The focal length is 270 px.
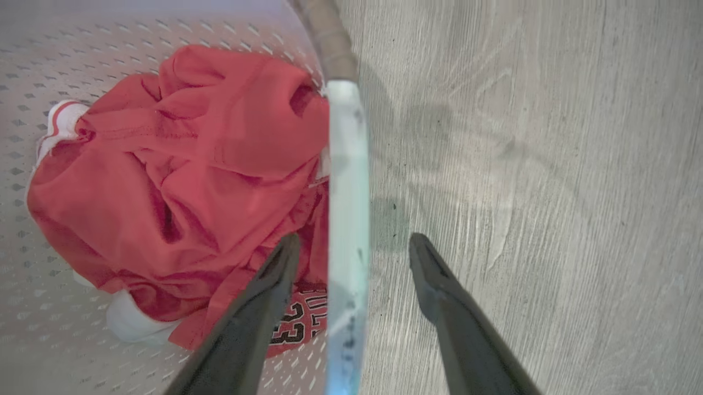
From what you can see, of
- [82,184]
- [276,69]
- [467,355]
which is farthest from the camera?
[82,184]

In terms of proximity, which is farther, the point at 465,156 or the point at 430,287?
the point at 465,156

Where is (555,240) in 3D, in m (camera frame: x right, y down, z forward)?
(0.168, 0.037, 0.217)

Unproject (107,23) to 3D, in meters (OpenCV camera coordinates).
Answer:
(-0.129, -0.091, 0.137)

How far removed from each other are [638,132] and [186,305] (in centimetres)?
37.5

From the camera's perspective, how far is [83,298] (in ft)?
0.722

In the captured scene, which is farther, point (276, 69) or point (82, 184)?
point (82, 184)

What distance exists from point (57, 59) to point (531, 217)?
1.173 ft

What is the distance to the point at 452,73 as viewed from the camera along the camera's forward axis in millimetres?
215

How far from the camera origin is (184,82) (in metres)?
0.166

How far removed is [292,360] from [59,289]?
8.16 inches

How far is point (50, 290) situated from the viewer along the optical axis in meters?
0.209

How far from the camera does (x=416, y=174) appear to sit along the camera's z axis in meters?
0.230

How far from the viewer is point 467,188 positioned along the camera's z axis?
22.4 cm

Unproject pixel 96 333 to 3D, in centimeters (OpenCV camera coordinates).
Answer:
(-20.0, 11.0, 20.5)

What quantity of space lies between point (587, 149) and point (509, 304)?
140mm

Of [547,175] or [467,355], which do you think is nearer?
[467,355]

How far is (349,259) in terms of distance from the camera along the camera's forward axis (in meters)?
0.083

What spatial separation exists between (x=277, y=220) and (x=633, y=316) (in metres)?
0.302

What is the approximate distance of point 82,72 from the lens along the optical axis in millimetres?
181

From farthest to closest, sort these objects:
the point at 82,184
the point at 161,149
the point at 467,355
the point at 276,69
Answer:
the point at 82,184 > the point at 161,149 > the point at 276,69 > the point at 467,355

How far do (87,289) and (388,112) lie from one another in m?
0.300

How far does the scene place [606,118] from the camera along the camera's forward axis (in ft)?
0.656
